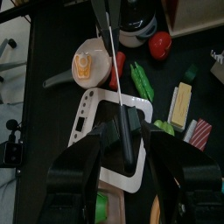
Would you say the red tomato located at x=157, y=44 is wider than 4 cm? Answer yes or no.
Yes.
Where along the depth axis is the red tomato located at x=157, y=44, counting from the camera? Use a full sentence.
Measured from the camera, the red tomato located at x=157, y=44 is 13.5 in away.
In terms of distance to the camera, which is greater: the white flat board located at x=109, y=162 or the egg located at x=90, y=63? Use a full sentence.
When the white flat board located at x=109, y=162 and the egg located at x=90, y=63 are compared by camera distance, the farther is the egg.
